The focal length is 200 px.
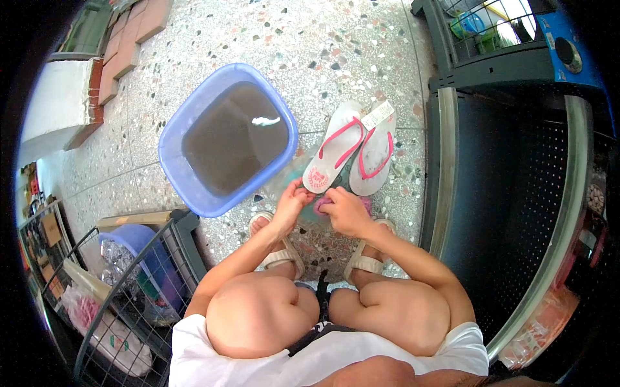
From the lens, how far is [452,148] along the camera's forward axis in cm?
37.4

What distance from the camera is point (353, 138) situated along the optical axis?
47.0cm

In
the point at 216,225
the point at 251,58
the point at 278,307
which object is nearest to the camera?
the point at 278,307

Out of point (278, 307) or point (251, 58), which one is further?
point (251, 58)

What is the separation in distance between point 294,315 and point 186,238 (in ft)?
1.467

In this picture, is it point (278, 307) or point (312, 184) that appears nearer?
point (278, 307)

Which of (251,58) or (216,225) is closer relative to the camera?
(251,58)

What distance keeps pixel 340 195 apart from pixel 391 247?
15.5cm

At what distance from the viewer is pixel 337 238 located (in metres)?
0.605

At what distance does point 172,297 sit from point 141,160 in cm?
51.7

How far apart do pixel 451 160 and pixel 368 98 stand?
0.878 ft

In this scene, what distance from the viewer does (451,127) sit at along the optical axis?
0.359 meters

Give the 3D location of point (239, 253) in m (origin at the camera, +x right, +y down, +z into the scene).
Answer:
(-0.154, 0.111, 0.349)

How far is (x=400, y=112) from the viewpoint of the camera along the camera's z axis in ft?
1.593

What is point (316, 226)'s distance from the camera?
0.582 metres

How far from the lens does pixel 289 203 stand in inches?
16.20

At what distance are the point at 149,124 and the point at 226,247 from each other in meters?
0.538

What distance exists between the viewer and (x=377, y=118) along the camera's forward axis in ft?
1.486

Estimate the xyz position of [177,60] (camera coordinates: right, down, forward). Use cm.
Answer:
(-48.0, -46.1, 41.9)

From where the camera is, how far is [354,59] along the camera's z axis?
0.441 m

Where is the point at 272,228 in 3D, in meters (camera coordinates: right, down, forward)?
(-0.094, 0.064, 0.388)

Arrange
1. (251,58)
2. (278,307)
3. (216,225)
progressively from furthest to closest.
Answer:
(216,225) → (251,58) → (278,307)

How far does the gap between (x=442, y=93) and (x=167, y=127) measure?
2.215 ft
